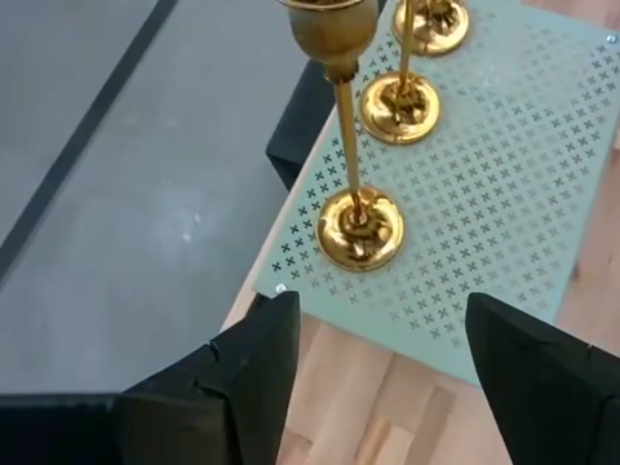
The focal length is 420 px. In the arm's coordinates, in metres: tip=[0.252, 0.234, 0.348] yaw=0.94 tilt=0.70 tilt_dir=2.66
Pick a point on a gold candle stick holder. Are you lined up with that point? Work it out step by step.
Gold candle stick holder: pixel (399, 97)
Spot straight below the gripper: (398, 357)
Offset right in the image ≈ 0.010 m
Offset up in the image ≈ 0.199 m
Image right, in the arm's axes = (cos(yaw), sin(yaw)) = (cos(0.94), sin(0.94)) = (0.590, 0.808)
Image up, in the arm's axes = (-sin(yaw), cos(yaw)) = (-0.808, 0.590)
Move = offset right · image right + offset up · image up = 0.010 · (0.590, 0.808) + 0.199 · (-0.808, 0.590) = (-0.155, 0.125) m
New position = tip + move = (0.252, 0.234) + (-0.155, 0.125) = (0.097, 0.359) m
Distance to move = √((-0.155)² + 0.125²) = 0.199 m
Lined up (within 0.02 m)? 0.199 ≥ 0.02, so no
